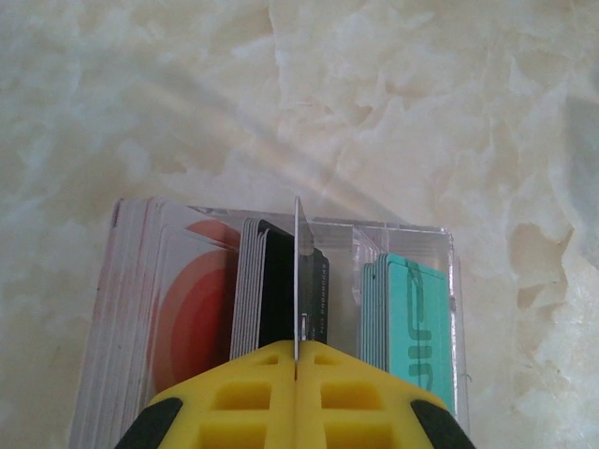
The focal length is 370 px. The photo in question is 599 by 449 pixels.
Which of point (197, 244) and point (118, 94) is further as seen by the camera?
point (118, 94)

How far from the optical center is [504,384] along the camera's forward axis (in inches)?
6.05

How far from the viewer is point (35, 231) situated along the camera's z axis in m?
0.188

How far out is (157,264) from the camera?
0.094 meters

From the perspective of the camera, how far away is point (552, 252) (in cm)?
16.6

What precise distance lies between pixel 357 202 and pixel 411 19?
0.373ft

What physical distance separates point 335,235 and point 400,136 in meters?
0.088

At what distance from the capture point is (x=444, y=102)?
0.190m

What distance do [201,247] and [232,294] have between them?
18 millimetres

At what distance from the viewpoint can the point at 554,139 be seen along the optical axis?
0.591 feet

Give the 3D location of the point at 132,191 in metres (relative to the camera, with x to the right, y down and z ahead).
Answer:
(-0.083, -0.019, 0.190)

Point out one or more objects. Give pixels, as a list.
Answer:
- single thin card (296, 262)

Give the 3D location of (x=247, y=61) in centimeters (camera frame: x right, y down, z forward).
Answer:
(-2.6, -9.3, 20.6)

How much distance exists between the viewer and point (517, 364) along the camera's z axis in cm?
15.5

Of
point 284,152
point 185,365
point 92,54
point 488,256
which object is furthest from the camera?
point 92,54

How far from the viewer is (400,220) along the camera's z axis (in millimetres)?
175

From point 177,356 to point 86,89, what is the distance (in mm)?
183

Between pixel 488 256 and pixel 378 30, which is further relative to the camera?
pixel 378 30
